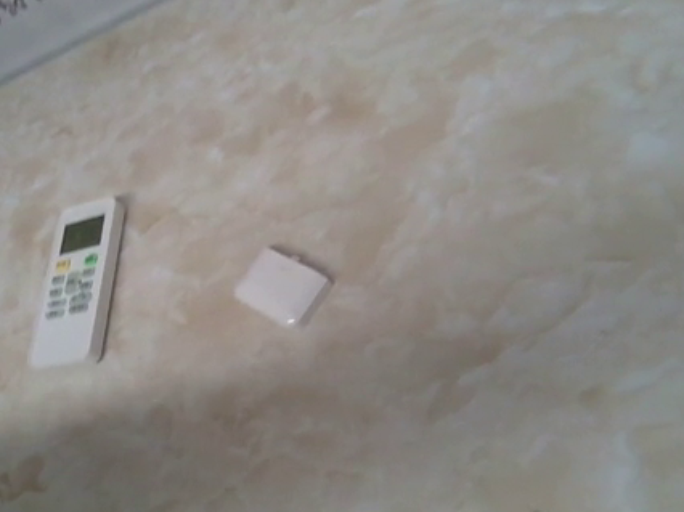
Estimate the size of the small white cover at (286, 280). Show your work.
Real size ≈ 4.0 cm
Edge pixels: (264, 315), (302, 258)
Apparent size = √((302 − 264)² + (315 − 258)²) = 69 px
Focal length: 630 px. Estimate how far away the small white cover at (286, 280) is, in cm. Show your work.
Distance from the camera = focal length × real size / apparent size = 630 × 4.0 / 69 = 36.5 cm
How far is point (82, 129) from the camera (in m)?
0.548
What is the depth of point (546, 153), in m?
0.343
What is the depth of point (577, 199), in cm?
32.4
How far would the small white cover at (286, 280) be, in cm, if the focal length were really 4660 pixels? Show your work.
Distance from the camera = focal length × real size / apparent size = 4660 × 4.0 / 69 = 270.1 cm
